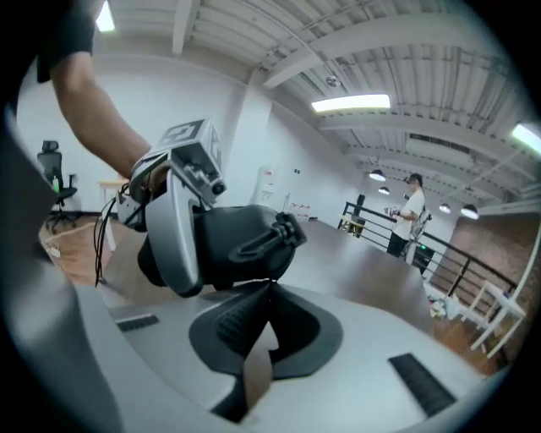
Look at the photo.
Prompt: How far into the scene is the spot at pixel [243, 113], counting from the camera? No need to be exact.
Response: 1.8 meters

Prompt: What distance is the spot at pixel [288, 190] from the camera at? No need to be exact.
Response: 3.3 meters

Prompt: How far away from the viewer does the spot at pixel [346, 184] sit? No need to be exact.
Response: 4.6 meters

Prompt: For the spot at pixel [166, 223] and the spot at pixel [325, 203], which is farther from the camera?
Response: the spot at pixel [325, 203]

Prompt: what depth is the spot at pixel [242, 193] at
No need to be exact.
Response: 2.4 meters

Prompt: Depth to the spot at pixel [273, 150], please. No need to be exact.
Response: 2.6 meters

